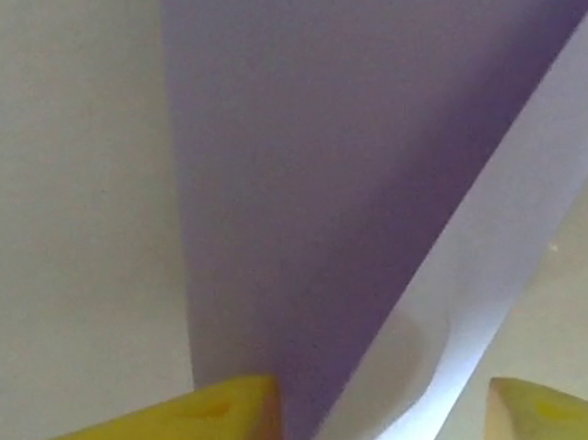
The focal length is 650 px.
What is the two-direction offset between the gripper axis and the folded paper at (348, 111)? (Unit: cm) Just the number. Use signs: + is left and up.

0.5, 3.9

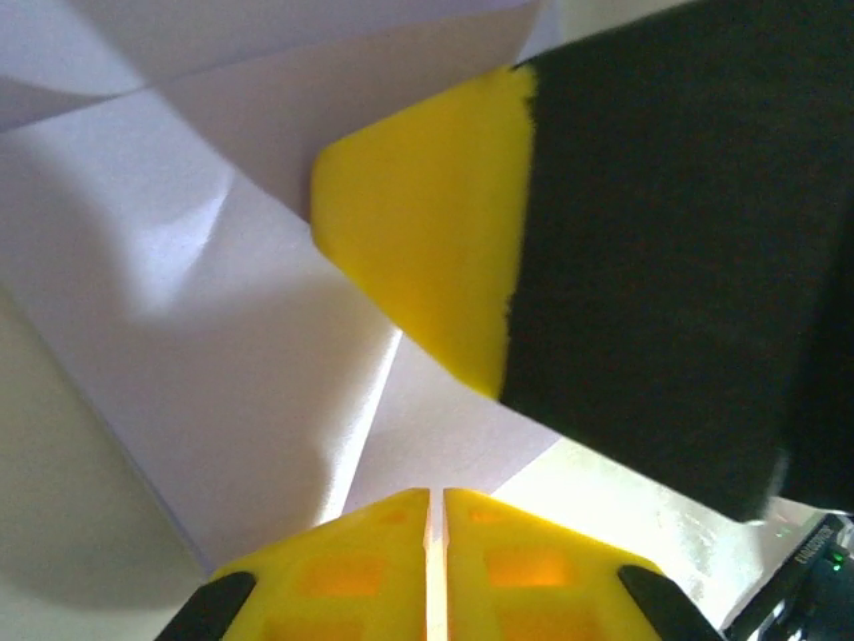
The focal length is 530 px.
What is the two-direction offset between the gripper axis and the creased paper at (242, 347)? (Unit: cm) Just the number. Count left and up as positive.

3.0, 3.3

